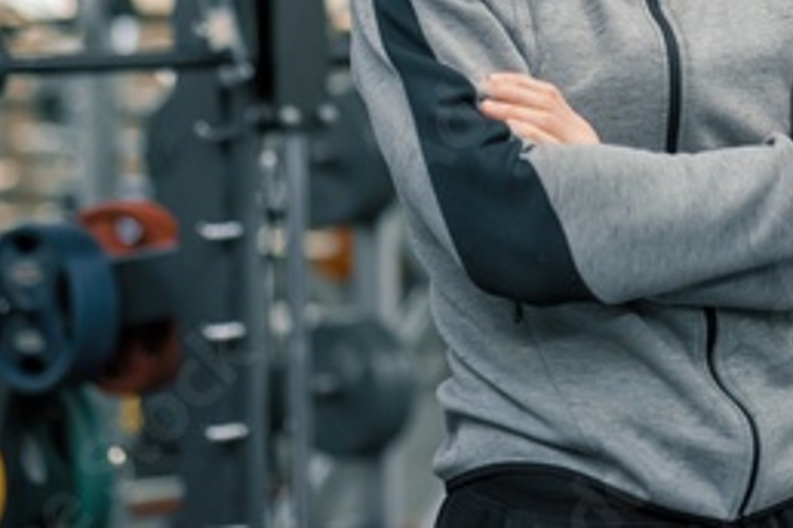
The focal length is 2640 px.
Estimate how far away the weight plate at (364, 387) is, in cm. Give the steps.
Edge pixels: (365, 314), (365, 459)
Real size ≈ 24.6 cm
Size in the image = 459 - 314 = 145 px
Depth = focal length * real size / size in the image = 2640 * 24.6 / 145 = 447.9 cm
